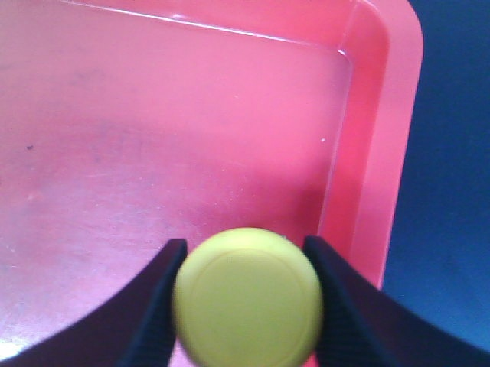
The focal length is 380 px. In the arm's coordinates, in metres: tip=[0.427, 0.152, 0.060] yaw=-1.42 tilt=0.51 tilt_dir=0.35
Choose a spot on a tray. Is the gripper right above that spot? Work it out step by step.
Tray: at (162, 120)
Going straight down, the gripper lands at: (244, 265)
Gap right in the image ~ -0.052 m
Gap up in the image ~ 0.068 m
Image right, in the arm's axes = (cos(yaw), sin(yaw)) = (cos(-1.42), sin(-1.42)) = (0.150, -0.989)
Image up, in the arm's axes = (-sin(yaw), cos(yaw)) = (0.989, 0.150)
Move = gap right * image right + gap up * image up = -0.052 * (0.150, -0.989) + 0.068 * (0.989, 0.150) = (0.059, 0.062) m
New position = tip + move = (0.427, 0.152) + (0.059, 0.062) = (0.486, 0.214) m
Distance to move = sqrt(0.059**2 + 0.062**2) = 0.086 m
Lined up (within 0.02 m)? 0.086 >= 0.02, so no
